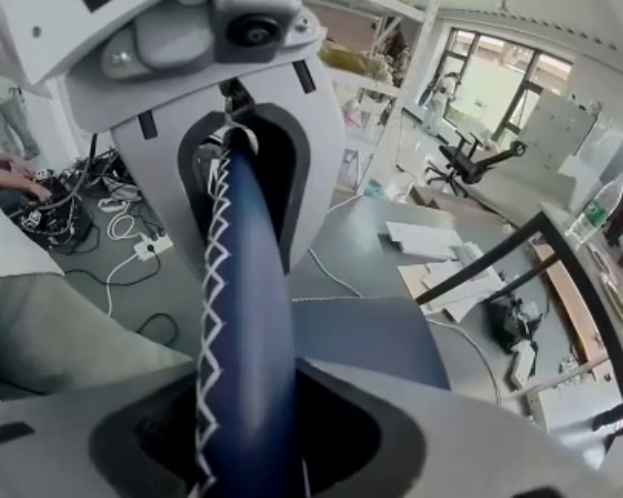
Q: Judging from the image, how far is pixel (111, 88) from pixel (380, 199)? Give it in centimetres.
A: approx. 180.5 cm
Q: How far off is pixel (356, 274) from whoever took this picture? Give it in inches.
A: approx. 47.3 in
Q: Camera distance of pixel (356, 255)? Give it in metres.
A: approx. 1.287 m
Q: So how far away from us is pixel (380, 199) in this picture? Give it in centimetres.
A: approx. 173.1 cm
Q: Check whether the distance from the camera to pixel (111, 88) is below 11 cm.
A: yes
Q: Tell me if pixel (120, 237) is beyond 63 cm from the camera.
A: yes
